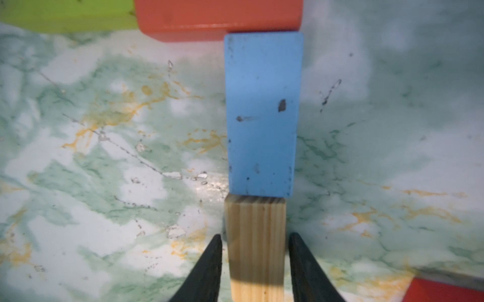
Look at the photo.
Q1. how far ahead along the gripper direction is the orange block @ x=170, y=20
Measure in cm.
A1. 1.2 cm.

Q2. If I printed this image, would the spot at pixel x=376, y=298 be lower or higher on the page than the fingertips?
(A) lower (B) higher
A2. A

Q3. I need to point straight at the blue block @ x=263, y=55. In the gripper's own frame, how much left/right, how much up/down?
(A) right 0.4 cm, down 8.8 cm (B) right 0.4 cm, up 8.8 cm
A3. B

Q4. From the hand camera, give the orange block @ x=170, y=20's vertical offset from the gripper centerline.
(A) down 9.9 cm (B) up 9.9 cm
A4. B

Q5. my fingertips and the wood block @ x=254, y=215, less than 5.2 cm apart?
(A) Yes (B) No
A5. A

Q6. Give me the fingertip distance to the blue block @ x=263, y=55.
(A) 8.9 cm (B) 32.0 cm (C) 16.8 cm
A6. A

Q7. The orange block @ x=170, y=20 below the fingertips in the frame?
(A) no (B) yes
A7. A

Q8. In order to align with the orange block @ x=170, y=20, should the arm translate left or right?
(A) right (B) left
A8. B

